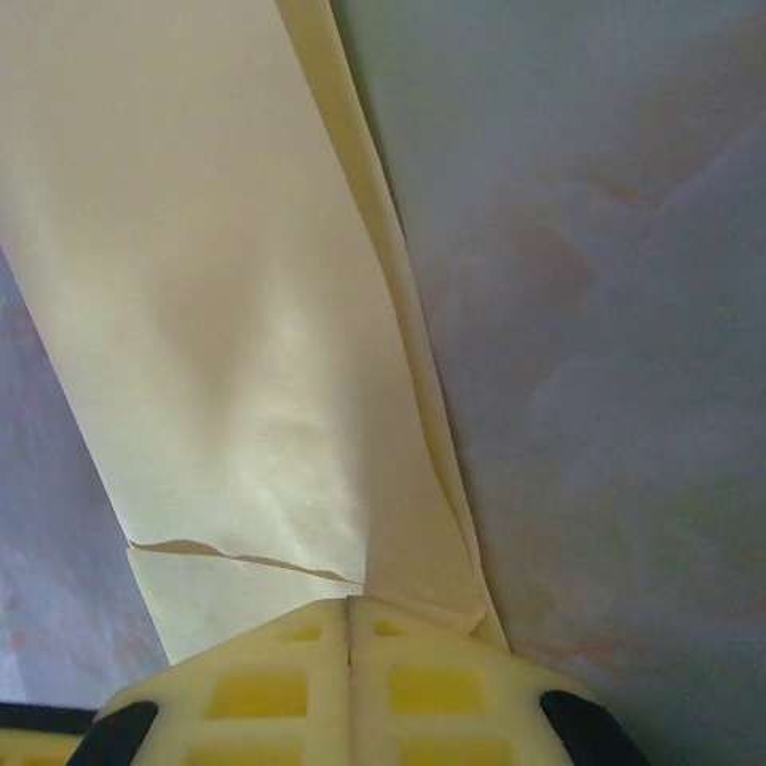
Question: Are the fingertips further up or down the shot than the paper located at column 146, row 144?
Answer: down

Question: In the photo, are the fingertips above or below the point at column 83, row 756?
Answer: above

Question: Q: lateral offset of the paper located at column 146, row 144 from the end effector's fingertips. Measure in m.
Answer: 0.031 meters to the left

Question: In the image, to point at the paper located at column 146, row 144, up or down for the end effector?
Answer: up

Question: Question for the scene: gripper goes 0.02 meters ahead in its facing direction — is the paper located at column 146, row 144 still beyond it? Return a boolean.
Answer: true

